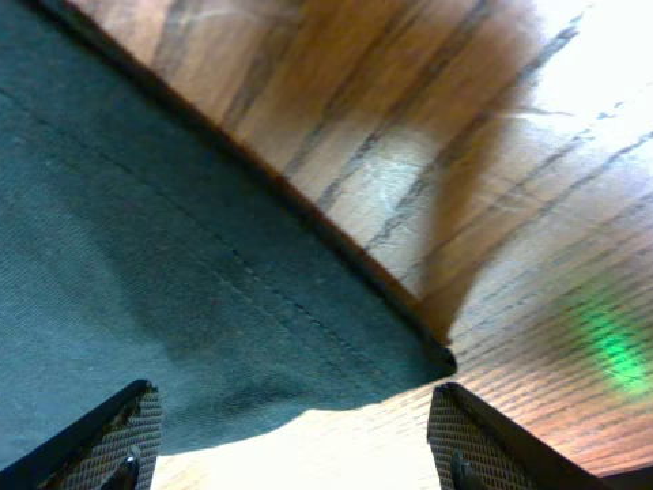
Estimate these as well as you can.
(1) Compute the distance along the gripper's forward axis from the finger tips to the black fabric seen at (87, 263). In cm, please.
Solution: 0.7 centimetres from the fingertips.
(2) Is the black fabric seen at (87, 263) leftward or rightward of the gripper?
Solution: That's left.
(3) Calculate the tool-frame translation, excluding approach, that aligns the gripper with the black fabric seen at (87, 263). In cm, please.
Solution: Go 4.1 centimetres to the left and 3.1 centimetres up.
